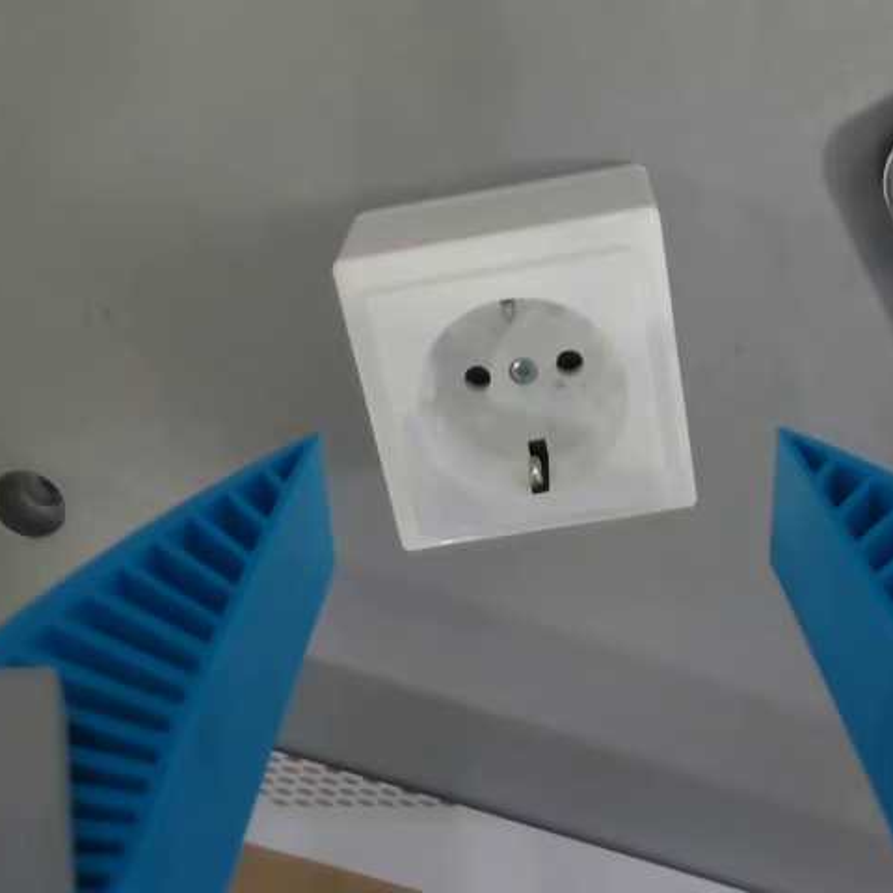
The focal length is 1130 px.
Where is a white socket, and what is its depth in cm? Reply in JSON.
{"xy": [510, 324], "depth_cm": 22.0}
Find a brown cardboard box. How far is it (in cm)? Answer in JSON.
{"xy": [263, 860], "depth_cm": 26.5}
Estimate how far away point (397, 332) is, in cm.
20.5
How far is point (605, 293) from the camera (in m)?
0.201
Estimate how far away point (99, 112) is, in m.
0.235
